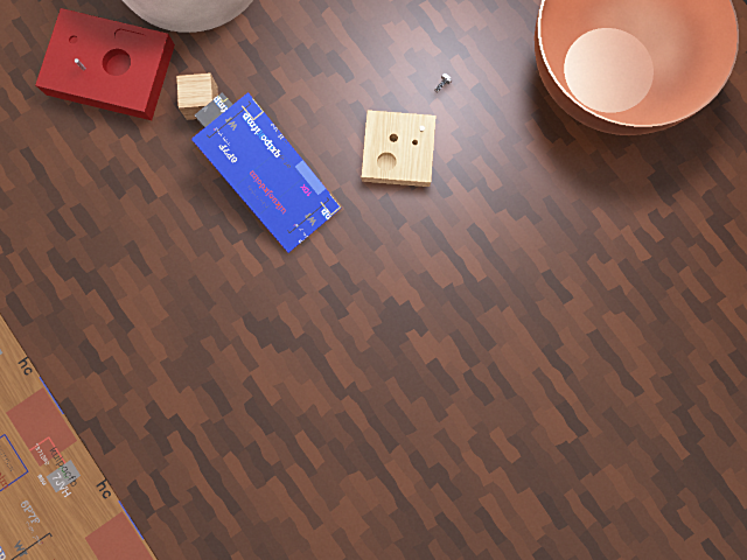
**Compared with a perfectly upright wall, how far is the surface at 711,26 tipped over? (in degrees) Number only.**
16

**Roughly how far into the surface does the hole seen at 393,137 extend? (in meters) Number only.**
0.016

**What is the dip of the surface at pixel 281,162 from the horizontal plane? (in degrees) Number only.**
22

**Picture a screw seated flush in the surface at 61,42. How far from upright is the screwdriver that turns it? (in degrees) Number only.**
0

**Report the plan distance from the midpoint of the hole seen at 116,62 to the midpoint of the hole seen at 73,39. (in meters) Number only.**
0.062

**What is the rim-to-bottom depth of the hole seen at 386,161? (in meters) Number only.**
0.011

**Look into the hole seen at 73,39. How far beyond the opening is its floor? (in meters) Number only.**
0.004

